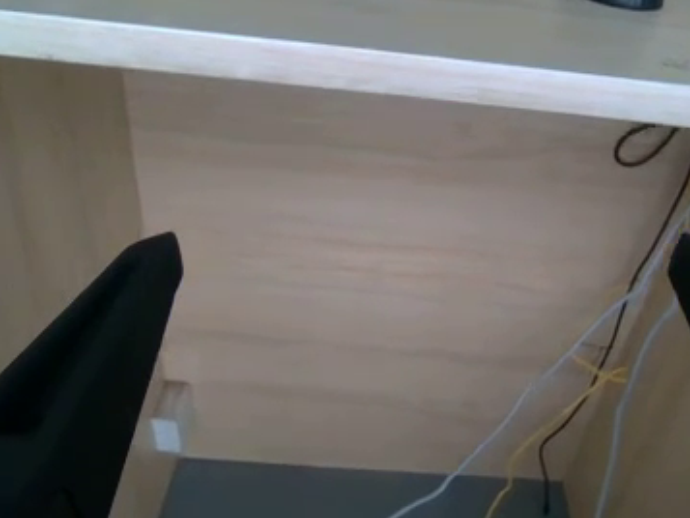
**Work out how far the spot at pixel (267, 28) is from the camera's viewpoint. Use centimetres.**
Roughly 26.1 centimetres from the viewpoint.

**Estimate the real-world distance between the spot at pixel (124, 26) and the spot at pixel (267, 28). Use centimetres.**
Looks like 5.5 centimetres.

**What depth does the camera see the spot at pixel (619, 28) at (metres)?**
0.323 metres from the camera.

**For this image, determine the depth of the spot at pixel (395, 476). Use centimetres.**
About 113.1 centimetres.

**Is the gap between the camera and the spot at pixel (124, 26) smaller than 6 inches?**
No.

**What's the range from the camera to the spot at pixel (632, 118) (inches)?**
About 10.4 inches from the camera.

